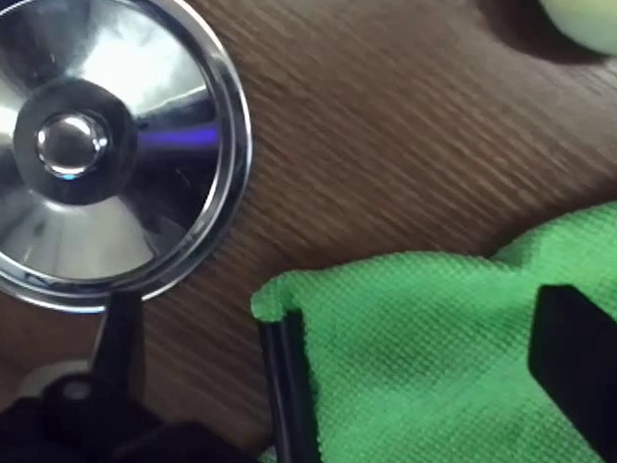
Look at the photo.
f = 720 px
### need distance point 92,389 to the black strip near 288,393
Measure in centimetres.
9.4cm

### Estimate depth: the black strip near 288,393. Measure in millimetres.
199mm

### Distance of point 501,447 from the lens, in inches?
8.0in

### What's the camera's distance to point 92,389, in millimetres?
111mm

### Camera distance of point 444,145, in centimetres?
20.9cm

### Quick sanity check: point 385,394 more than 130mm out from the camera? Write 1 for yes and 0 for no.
1

